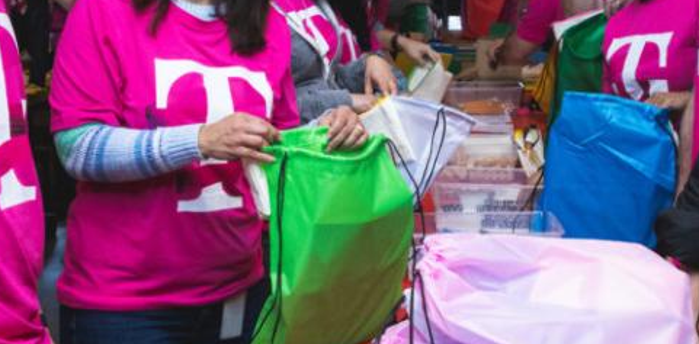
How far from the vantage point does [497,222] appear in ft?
6.59

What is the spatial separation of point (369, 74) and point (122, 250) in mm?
972

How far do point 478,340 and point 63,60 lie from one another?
933 mm

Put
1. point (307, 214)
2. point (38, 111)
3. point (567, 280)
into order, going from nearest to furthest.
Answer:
point (567, 280) < point (307, 214) < point (38, 111)

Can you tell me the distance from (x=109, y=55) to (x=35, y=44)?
4674 mm

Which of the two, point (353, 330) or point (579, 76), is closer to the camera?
point (353, 330)

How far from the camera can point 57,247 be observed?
5.43m

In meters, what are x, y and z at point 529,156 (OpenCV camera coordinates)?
(0.41, -0.04, 2.34)

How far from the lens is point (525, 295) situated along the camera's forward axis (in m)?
1.19

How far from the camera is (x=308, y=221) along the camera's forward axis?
1.44m

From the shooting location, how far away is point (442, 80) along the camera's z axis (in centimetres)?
268

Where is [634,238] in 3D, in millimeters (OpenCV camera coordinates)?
(532, 125, 1897)

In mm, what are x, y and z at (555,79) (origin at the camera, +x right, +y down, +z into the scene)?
(613, -275, 3013)

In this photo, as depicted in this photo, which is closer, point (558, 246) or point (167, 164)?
point (558, 246)

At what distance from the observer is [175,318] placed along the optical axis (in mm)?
1770

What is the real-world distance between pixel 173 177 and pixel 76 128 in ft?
0.57

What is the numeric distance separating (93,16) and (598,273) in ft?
3.15

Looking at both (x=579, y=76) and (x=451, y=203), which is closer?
(x=451, y=203)

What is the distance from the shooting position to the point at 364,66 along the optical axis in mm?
2734

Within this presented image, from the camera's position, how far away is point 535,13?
3.93 metres

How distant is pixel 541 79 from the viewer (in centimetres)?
314

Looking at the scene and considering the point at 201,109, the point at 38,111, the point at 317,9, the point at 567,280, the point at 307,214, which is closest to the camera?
the point at 567,280

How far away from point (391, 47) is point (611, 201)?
210 centimetres
